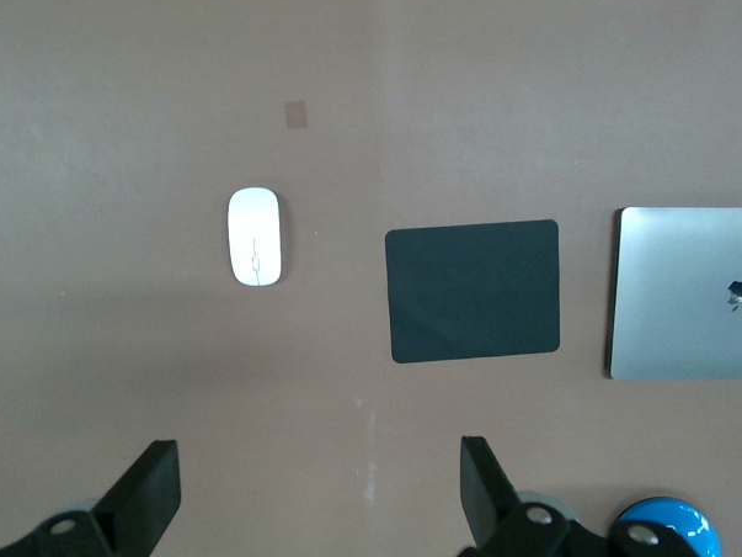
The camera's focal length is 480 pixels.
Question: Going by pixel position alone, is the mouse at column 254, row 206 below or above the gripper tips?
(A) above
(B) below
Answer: A

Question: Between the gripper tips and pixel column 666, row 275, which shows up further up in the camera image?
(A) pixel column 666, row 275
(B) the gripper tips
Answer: A

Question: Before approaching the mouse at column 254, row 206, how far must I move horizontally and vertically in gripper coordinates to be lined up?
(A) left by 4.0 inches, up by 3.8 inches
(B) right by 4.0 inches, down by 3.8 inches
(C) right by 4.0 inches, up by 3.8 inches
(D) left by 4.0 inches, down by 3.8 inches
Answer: A

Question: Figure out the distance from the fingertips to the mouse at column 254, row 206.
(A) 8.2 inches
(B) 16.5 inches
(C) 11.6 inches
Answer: B

